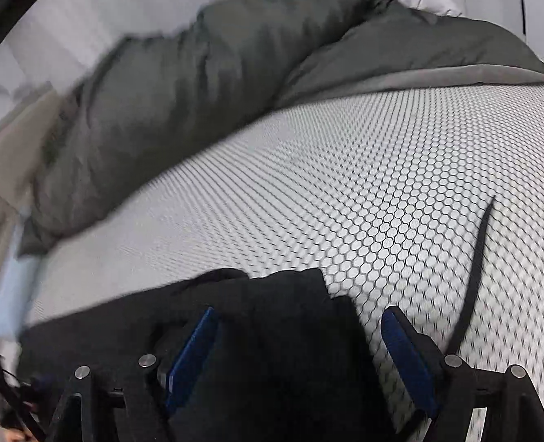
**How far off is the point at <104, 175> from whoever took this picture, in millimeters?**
441mm.

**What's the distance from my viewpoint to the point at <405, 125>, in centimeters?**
25.8cm.

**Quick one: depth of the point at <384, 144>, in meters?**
0.256m.

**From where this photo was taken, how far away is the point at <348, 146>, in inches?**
11.0in.

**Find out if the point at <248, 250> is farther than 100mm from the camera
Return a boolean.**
True

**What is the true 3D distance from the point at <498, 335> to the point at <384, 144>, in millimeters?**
224mm.

